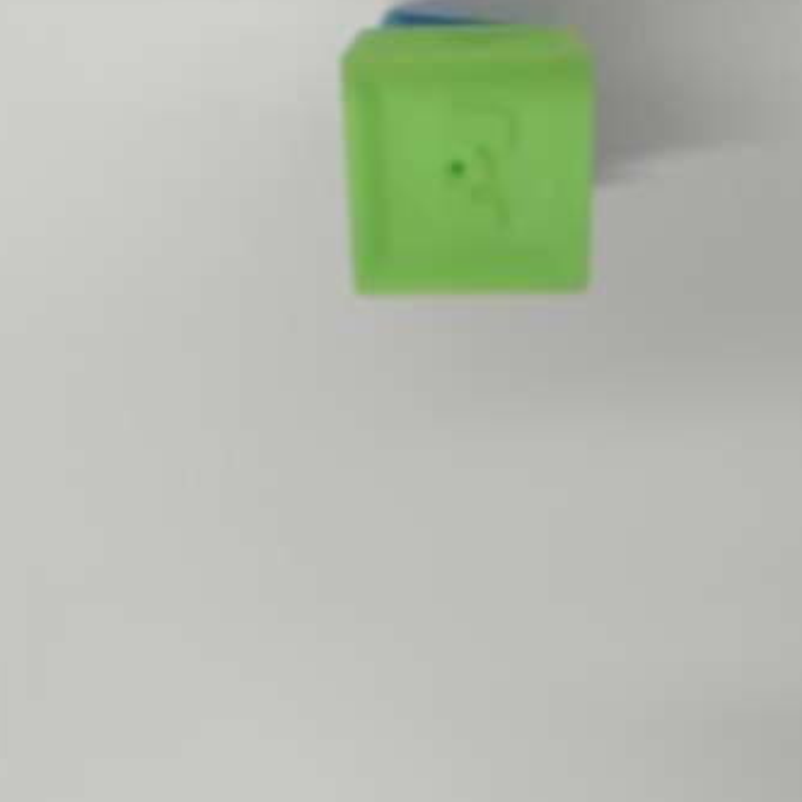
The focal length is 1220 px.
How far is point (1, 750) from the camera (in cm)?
43.8
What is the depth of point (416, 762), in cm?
43.8
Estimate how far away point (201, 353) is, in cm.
39.3
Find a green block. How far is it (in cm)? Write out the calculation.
Position in the image: (465, 117)
Edge pixels: (349, 159), (590, 159)
Apparent span = 590 - 349 = 241 px
True span ~ 5.3 cm
Distance from the camera = focal length * true span / apparent span = 1220 * 5.3 / 241 = 26.8 cm
